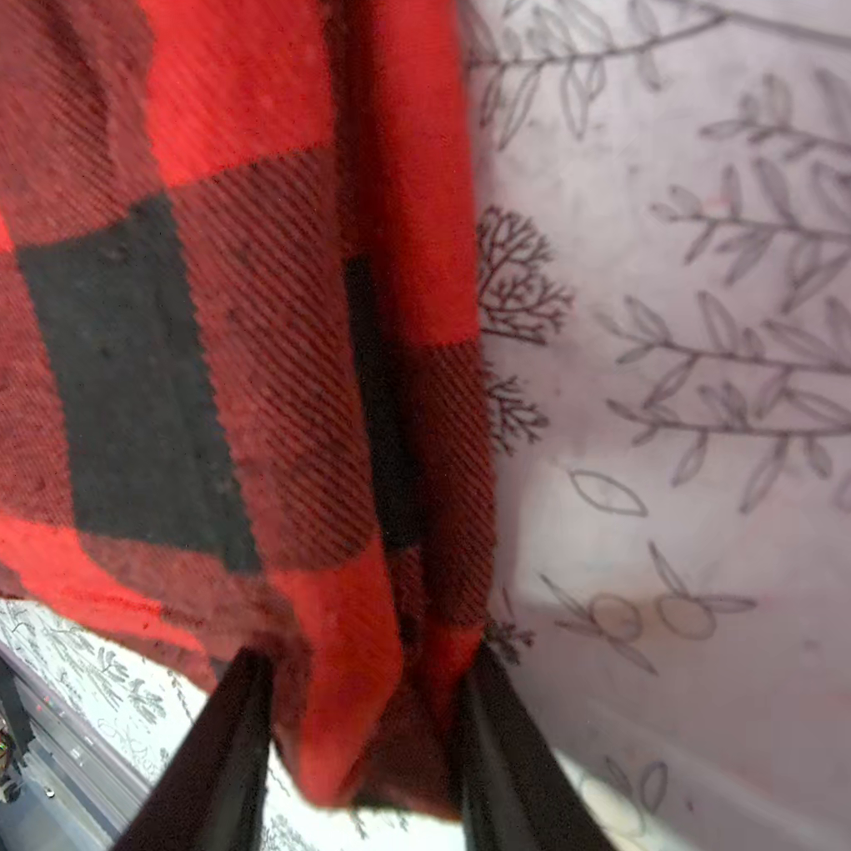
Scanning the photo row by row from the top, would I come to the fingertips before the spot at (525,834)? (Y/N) Y.
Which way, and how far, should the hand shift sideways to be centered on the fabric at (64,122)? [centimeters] Left 3.6 centimeters.
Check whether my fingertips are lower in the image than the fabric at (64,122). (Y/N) Y.
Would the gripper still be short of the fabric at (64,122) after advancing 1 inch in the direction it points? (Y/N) N.
